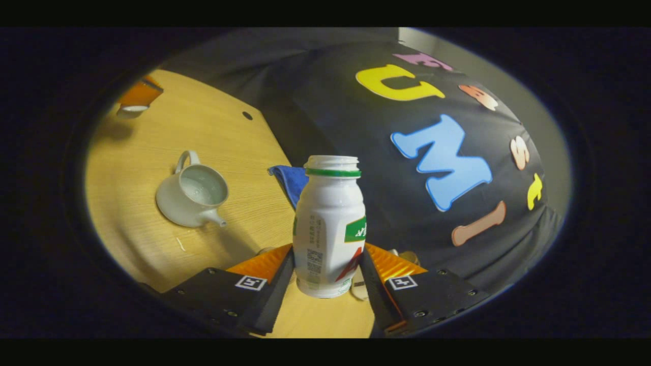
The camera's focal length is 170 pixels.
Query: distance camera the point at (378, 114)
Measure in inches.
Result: Around 18.4 in.
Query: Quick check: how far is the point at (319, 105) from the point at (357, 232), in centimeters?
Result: Close to 58.5 cm.
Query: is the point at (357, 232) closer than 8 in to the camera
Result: yes
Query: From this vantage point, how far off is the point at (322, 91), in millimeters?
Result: I'd say 516 mm.
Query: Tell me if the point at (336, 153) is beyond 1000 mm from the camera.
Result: no
